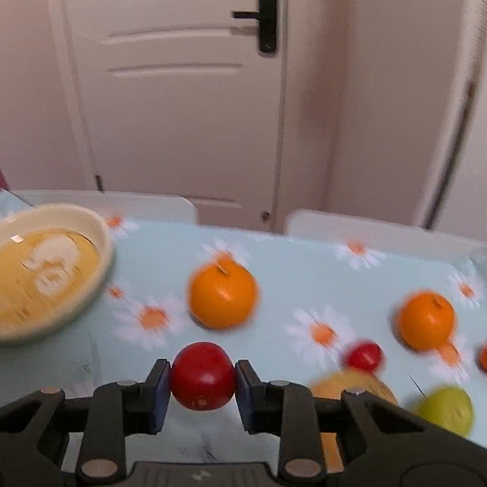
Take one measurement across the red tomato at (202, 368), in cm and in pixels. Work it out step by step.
Physical span ~ 2.8 cm
Edges: (202, 342), (202, 410)
Apparent span = 410 - 342 = 68 px
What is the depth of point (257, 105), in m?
1.056
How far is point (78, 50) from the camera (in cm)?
100.1
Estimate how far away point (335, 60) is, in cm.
86.9
